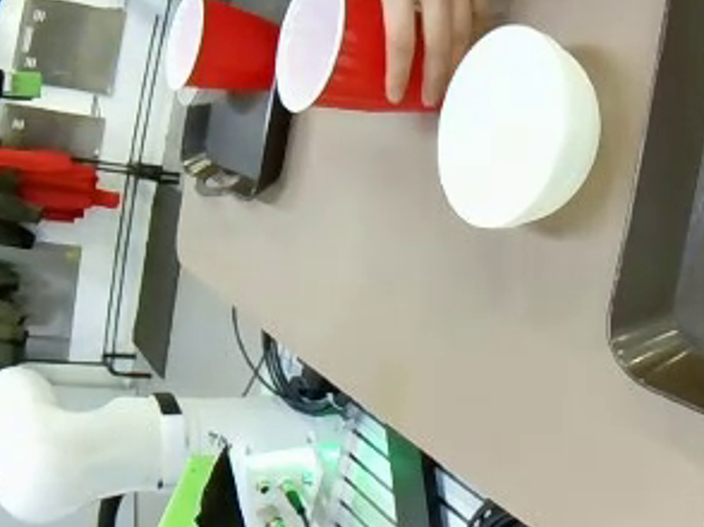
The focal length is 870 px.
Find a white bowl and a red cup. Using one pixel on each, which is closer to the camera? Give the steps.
White bowl: at (518, 137), depth ≈ 45.1 cm
Red cup: at (221, 46), depth ≈ 77.1 cm
Depths: 45.1 < 77.1
Answer: white bowl
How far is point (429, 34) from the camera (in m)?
0.533
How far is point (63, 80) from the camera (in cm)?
372.6
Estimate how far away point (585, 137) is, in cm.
44.3
